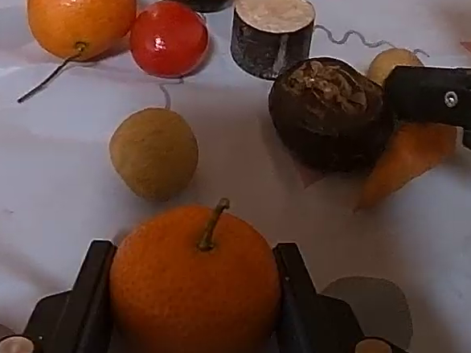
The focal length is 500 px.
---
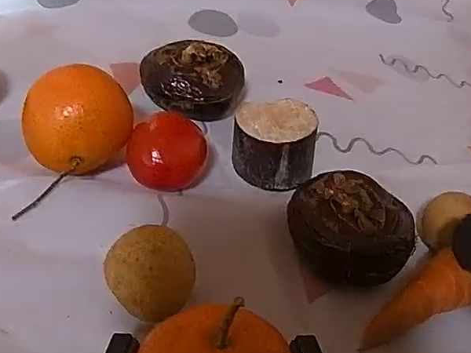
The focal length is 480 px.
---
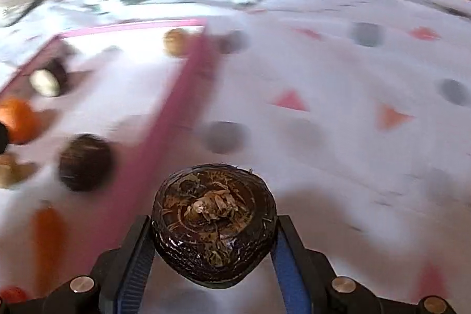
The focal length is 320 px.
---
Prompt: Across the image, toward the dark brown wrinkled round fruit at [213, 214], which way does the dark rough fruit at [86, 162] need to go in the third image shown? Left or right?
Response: right

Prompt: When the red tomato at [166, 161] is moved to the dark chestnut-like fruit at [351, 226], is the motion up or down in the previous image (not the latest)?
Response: down

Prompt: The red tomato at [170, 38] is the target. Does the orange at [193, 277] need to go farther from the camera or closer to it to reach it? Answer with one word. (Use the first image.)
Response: farther

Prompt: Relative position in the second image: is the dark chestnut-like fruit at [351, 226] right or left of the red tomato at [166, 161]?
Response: right

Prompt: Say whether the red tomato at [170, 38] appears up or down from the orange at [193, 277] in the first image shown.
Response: up

